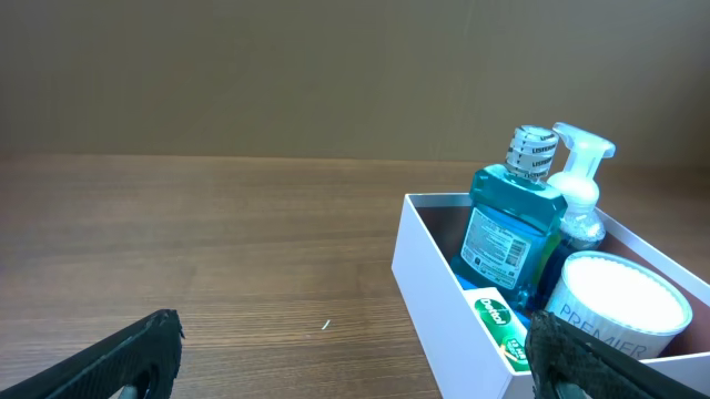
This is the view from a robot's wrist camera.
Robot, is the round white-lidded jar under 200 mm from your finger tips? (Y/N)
N
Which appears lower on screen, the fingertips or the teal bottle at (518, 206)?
the fingertips
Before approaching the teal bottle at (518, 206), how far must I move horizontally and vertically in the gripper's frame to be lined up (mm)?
129 mm to the right, 56 mm down
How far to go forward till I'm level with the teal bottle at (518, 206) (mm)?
181 mm
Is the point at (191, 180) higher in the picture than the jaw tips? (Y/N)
Y
